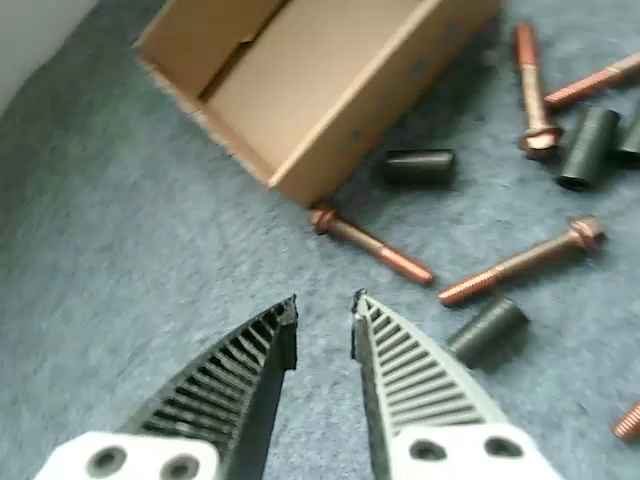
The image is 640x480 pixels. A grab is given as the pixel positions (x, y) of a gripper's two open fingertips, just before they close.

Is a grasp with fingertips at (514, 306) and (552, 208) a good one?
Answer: No

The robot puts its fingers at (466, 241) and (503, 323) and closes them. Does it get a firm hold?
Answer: Yes

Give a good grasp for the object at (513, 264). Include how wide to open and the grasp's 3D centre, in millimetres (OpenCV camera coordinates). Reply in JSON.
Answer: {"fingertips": [[501, 235], [532, 298]], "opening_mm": 32, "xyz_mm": [91, 13, 209]}

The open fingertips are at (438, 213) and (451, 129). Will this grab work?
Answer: Yes

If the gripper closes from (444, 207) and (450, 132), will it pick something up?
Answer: Yes

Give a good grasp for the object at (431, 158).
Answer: [[407, 222], [463, 123]]

